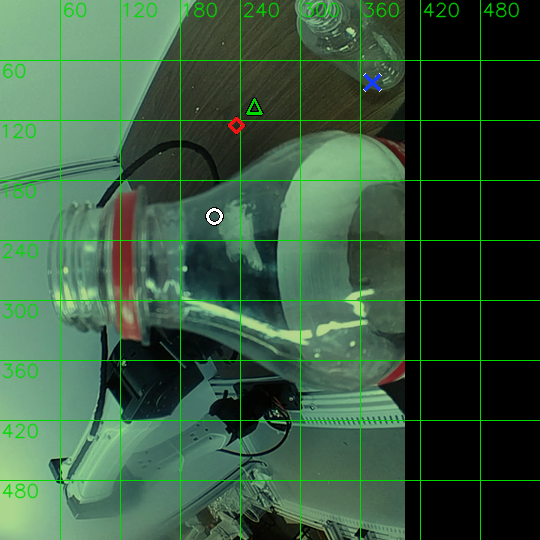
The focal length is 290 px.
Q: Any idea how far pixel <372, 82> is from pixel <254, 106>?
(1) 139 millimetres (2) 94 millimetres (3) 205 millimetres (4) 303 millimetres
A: (3)
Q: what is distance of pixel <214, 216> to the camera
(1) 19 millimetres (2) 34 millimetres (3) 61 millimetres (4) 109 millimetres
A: (3)
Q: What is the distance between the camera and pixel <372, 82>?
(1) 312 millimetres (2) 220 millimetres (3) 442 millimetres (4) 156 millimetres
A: (2)
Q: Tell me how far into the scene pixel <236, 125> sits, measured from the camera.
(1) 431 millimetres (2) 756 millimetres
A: (1)
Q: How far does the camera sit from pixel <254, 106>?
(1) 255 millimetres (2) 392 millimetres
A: (2)
